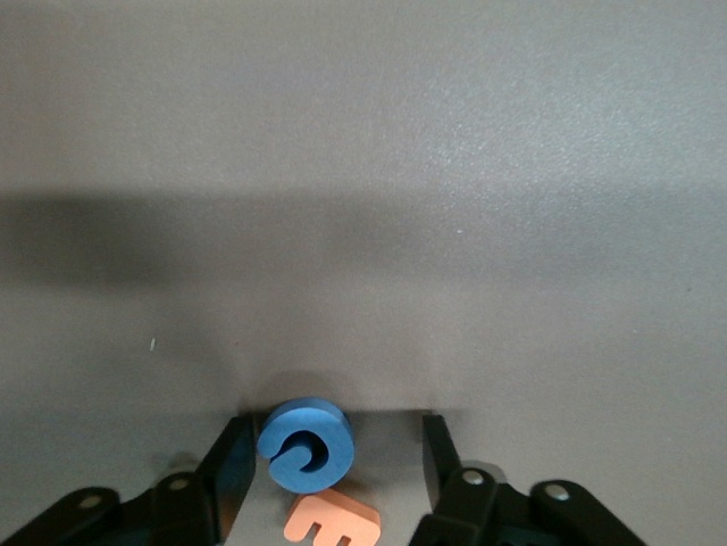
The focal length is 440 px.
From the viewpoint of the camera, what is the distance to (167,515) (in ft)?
0.322

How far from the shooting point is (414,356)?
5.90 inches

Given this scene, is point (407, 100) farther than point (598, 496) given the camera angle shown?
No

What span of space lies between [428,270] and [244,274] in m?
0.060

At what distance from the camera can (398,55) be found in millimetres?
133

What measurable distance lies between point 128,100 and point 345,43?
6.8 centimetres

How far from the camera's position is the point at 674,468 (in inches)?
6.29

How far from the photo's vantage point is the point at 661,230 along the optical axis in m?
0.144

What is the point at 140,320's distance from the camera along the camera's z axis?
0.146 metres

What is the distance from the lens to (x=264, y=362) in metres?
0.149

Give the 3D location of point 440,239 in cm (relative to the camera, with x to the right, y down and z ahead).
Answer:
(2.4, -1.1, 14.3)

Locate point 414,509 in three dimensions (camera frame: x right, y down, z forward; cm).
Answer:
(1.8, 8.6, 16.1)

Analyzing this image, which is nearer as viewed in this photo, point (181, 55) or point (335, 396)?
point (181, 55)

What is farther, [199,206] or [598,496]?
[598,496]

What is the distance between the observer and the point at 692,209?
0.469ft

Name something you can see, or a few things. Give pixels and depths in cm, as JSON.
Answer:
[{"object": "round mid-blue letter", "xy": [306, 443], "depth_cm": 14.8}]

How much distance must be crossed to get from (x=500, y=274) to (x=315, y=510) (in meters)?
0.102

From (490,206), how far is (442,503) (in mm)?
88
